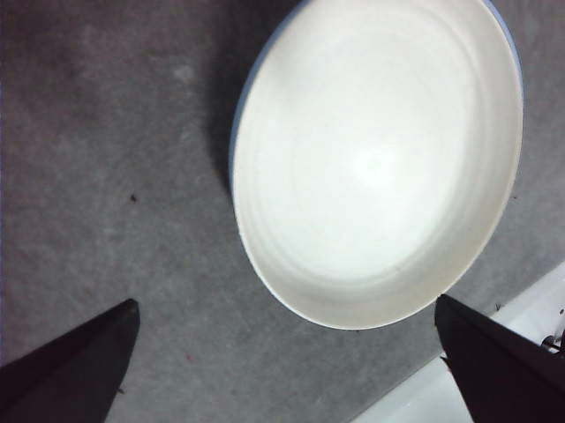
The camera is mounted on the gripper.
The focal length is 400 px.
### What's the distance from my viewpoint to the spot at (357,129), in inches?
9.5 in

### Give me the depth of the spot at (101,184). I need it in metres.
0.203 m

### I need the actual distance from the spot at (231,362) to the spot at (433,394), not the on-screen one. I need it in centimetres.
21.1 cm

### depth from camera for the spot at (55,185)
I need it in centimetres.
19.6 cm

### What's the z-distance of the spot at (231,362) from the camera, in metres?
0.273 m

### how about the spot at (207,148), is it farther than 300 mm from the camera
no

